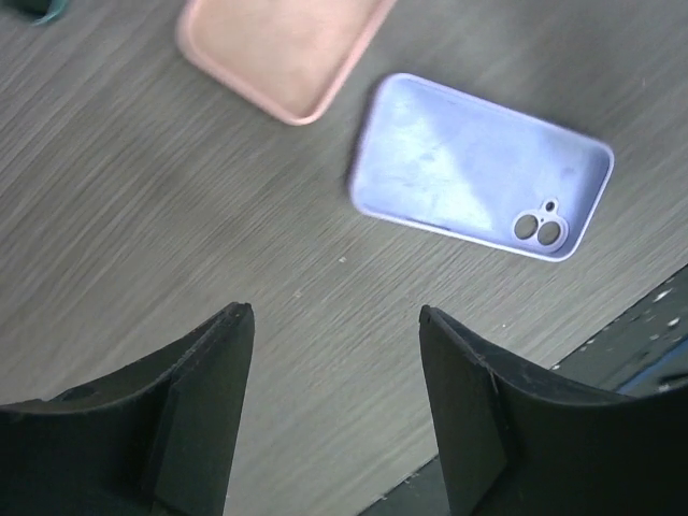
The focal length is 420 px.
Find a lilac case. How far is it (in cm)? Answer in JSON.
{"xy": [453, 163], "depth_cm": 24.0}
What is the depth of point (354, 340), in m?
0.28
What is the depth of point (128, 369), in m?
0.09
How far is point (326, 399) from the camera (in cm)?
28.9
